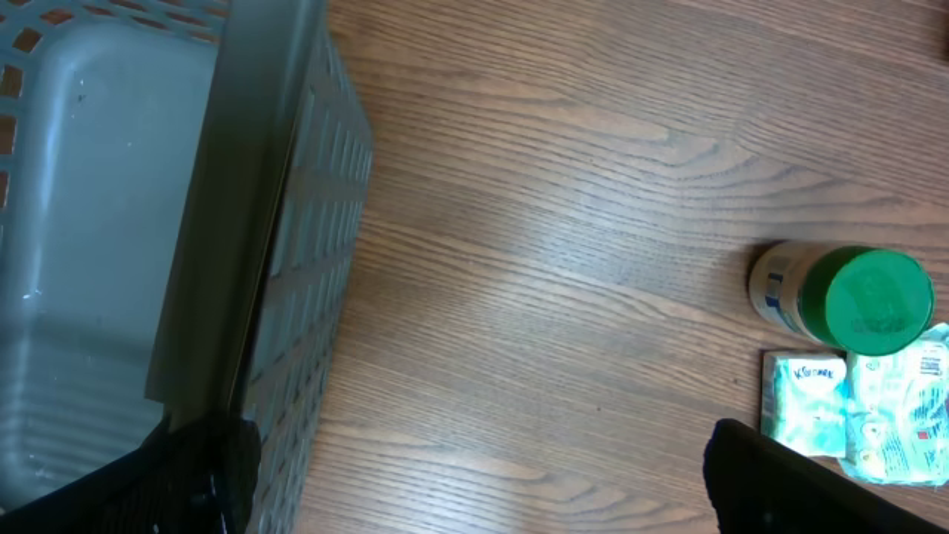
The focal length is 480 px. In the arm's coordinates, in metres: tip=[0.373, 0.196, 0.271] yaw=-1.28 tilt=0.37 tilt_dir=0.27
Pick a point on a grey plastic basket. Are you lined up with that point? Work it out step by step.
Grey plastic basket: at (226, 177)
Going straight down, the gripper lands at: (472, 280)
Offset right in the image ≈ -0.050 m
Offset up in the image ≈ 0.052 m
Image right, in the arm's axes = (cos(yaw), sin(yaw)) = (cos(-1.28), sin(-1.28)) = (0.287, -0.958)
Image up, in the arm's axes = (-sin(yaw), cos(yaw)) = (0.958, 0.287)
Move = offset right × image right + offset up × image up = -0.050 × (0.287, -0.958) + 0.052 × (0.958, 0.287) = (0.035, 0.063) m
New position = tip + move = (0.373, 0.196) + (0.035, 0.063) = (0.408, 0.259) m
Distance to move = √(0.035² + 0.063²) = 0.072 m
Lined up (within 0.02 m)? 0.072 ≥ 0.02, so no
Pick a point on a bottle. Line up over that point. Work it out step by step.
Bottle: at (848, 294)
Going straight down, the gripper lands at: (472, 280)
Offset right in the image ≈ 0.225 m
Offset up in the image ≈ 0.003 m
Image right, in the arm's axes = (cos(yaw), sin(yaw)) = (cos(-1.28), sin(-1.28)) = (0.287, -0.958)
Image up, in the arm's axes = (-sin(yaw), cos(yaw)) = (0.958, 0.287)
Move = offset right × image right + offset up × image up = 0.225 × (0.287, -0.958) + 0.003 × (0.958, 0.287) = (0.067, -0.215) m
New position = tip + move = (0.373, 0.196) + (0.067, -0.215) = (0.440, -0.019) m
Distance to move = √(0.067² + (-0.215)²) = 0.225 m
Lined up before the move (within 0.02 m)? 0.225 ≥ 0.02, so no
